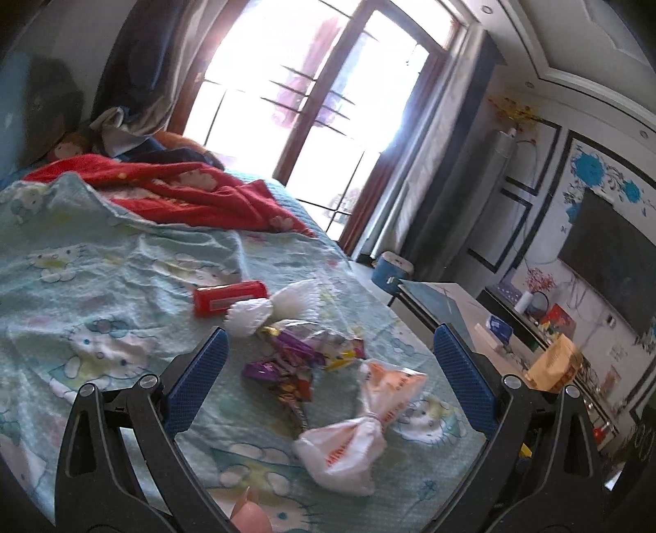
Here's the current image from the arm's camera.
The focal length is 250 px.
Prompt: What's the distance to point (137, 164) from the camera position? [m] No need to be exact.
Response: Somewhere near 0.4 m.

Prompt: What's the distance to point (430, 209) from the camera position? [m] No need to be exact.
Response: Somewhere near 2.2 m.

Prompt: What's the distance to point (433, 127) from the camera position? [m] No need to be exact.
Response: Somewhere near 1.7 m.

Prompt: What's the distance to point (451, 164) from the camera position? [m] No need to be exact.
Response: Somewhere near 2.0 m.

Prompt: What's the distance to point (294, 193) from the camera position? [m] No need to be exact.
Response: Somewhere near 1.9 m.

